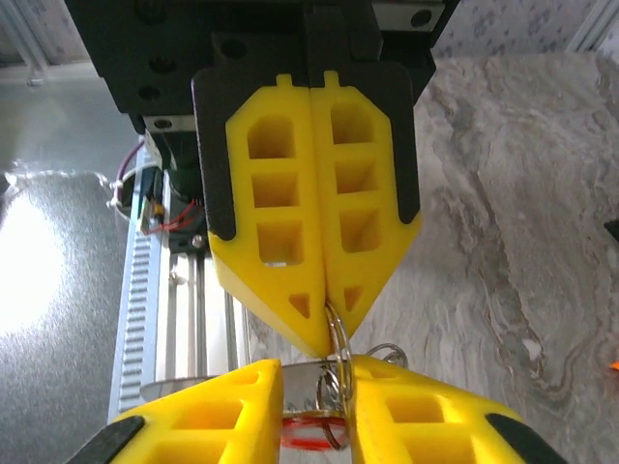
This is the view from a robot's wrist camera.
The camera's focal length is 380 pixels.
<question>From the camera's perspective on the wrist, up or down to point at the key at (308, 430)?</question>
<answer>The gripper should go down.</answer>
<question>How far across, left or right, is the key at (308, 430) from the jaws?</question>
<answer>Estimate: 0.2 centimetres to the left.</answer>
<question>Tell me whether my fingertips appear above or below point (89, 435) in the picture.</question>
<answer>In the picture, the fingertips are above point (89, 435).</answer>
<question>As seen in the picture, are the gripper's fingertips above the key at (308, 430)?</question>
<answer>Yes.</answer>
